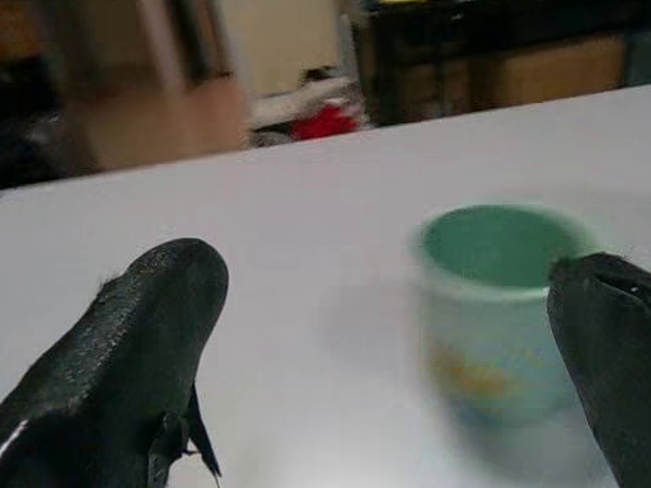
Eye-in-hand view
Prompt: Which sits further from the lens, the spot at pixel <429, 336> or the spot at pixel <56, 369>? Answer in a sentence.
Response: I think the spot at pixel <429, 336>.

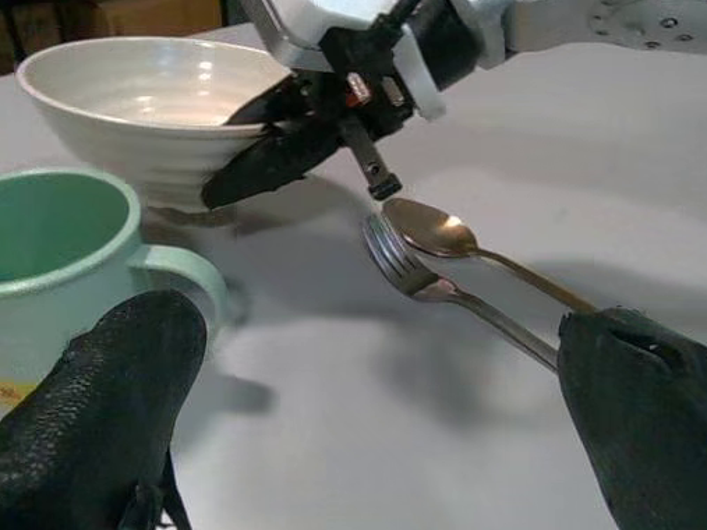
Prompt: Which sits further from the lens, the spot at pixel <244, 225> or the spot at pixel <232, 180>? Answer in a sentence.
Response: I think the spot at pixel <244, 225>.

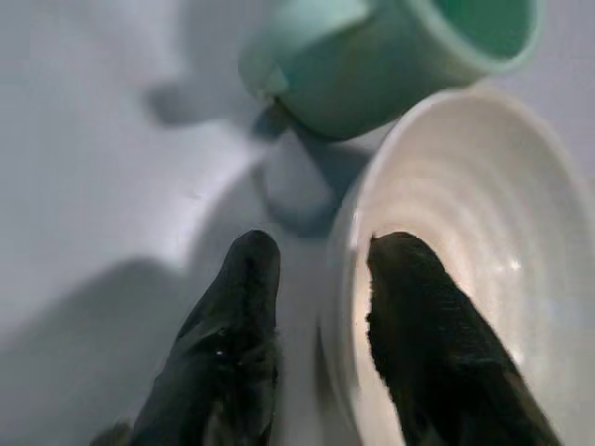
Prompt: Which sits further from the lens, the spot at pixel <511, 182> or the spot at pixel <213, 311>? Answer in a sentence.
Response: I think the spot at pixel <511, 182>.

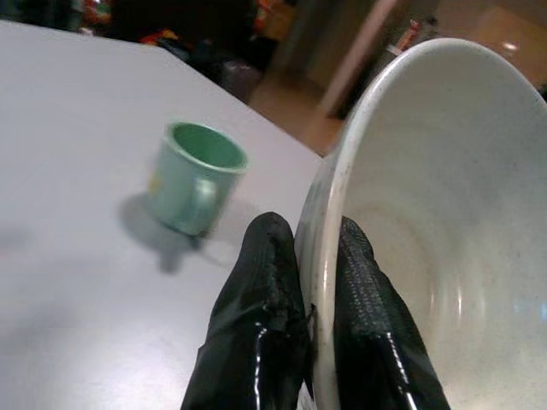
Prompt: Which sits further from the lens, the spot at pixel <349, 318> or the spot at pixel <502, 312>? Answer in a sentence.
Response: I think the spot at pixel <502, 312>.

